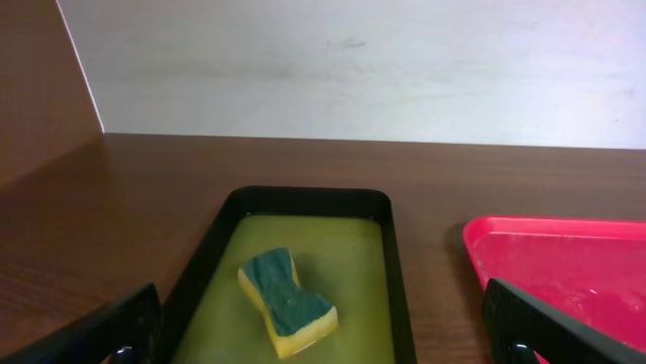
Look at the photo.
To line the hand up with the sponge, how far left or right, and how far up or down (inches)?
0.7 inches to the left, then 5.1 inches down.
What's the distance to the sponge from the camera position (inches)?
Roughly 9.9 inches.
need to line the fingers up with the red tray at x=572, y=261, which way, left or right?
Right.
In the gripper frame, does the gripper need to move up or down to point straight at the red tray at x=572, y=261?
Down.
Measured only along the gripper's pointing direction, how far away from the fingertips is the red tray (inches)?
Roughly 7.7 inches.
